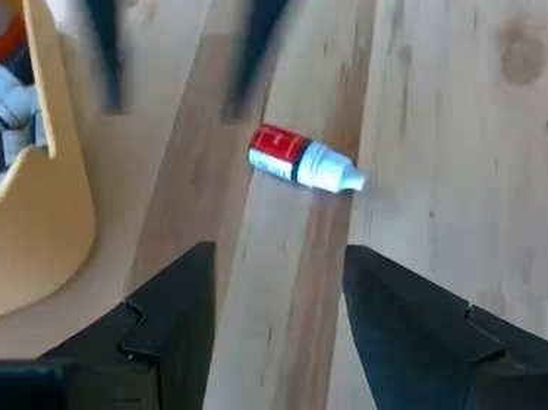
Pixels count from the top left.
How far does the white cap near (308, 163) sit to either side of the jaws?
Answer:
1.5cm right.
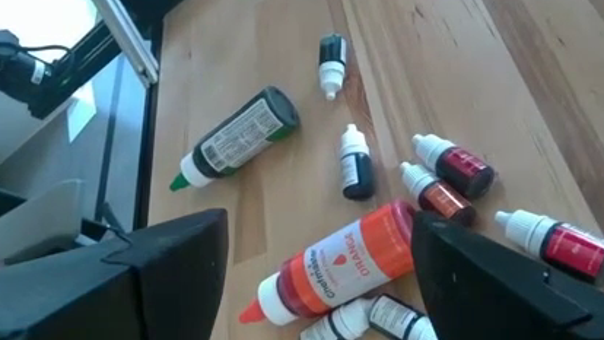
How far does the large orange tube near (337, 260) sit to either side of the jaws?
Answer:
1.8cm right.
